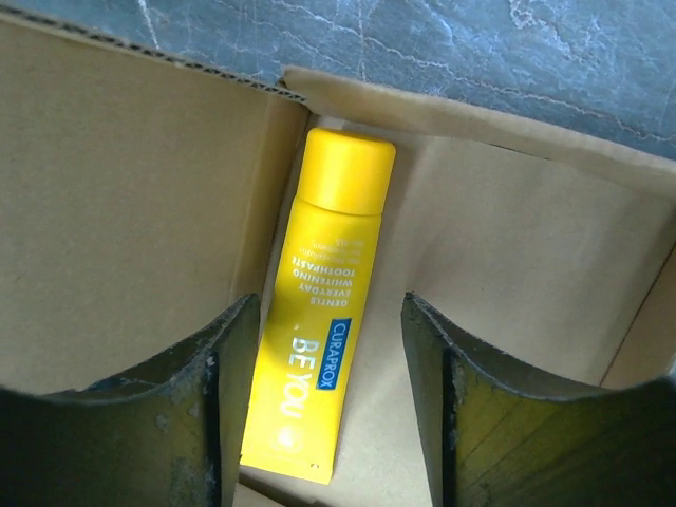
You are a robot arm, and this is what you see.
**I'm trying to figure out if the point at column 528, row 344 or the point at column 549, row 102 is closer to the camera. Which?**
the point at column 549, row 102

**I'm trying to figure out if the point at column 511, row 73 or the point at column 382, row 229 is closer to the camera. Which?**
the point at column 511, row 73

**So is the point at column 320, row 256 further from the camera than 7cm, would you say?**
yes

